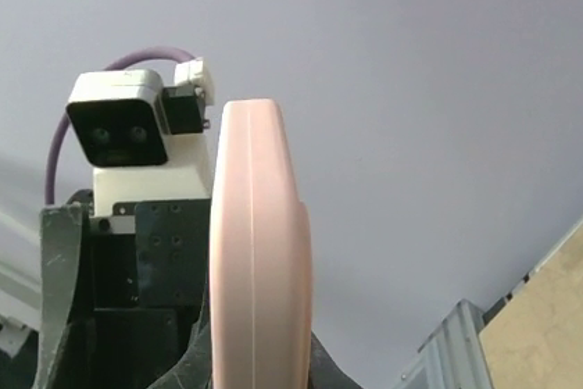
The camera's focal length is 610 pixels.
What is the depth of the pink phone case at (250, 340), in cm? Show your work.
Real size ≈ 1.3 cm
Edges: (213, 340), (310, 340)
Apparent size = 310 − 213 = 97 px
Depth = focal length × real size / apparent size = 610 × 1.3 / 97 = 8.2 cm
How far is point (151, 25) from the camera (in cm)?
69.9
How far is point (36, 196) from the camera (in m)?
0.875
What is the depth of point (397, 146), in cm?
69.4
